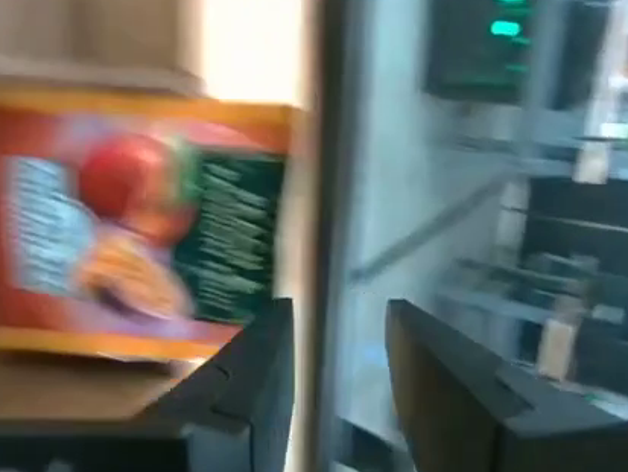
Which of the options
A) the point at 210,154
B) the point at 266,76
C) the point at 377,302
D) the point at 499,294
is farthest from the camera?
the point at 499,294

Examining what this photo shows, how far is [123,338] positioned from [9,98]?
6.6 cm

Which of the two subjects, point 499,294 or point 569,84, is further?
point 499,294

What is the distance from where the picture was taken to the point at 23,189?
117mm

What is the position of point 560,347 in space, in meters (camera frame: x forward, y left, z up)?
(3.038, -1.479, -0.672)

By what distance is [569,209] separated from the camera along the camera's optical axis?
3.151 meters

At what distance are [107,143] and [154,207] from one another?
1.9 cm

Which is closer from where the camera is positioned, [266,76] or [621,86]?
[266,76]

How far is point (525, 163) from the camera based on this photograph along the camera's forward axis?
108.42 inches

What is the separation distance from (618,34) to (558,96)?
362mm

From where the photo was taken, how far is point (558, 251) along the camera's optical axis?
10.694 feet

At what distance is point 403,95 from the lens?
2386 millimetres

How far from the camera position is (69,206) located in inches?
4.72

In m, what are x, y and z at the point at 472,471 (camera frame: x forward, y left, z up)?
(0.069, -0.022, -0.032)

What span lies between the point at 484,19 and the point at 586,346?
2152 mm

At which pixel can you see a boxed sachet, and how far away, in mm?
(133, 227), 123 mm

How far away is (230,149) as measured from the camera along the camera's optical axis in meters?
0.119

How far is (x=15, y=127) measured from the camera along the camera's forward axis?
11.3cm
